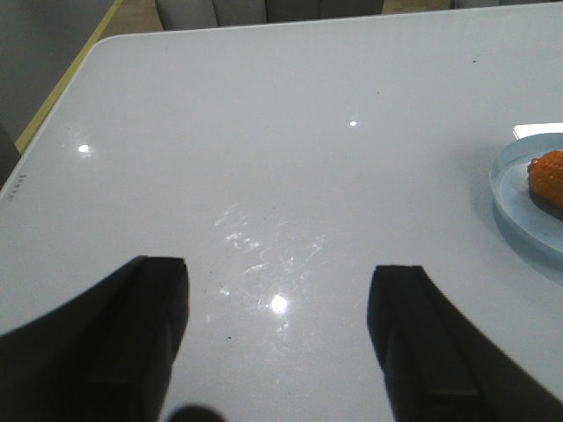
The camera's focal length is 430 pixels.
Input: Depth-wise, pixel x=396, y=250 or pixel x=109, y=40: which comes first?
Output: pixel x=396, y=250
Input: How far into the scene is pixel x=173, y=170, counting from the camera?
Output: roughly 52.5 cm
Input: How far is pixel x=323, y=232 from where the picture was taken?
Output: roughly 43.6 cm
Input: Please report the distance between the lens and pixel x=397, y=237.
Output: roughly 42.4 cm
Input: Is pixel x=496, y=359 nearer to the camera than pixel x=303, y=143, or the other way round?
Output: pixel x=496, y=359
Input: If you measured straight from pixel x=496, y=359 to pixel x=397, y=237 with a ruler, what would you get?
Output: roughly 35.5 cm
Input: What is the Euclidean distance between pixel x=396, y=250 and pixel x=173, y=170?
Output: roughly 27.8 cm
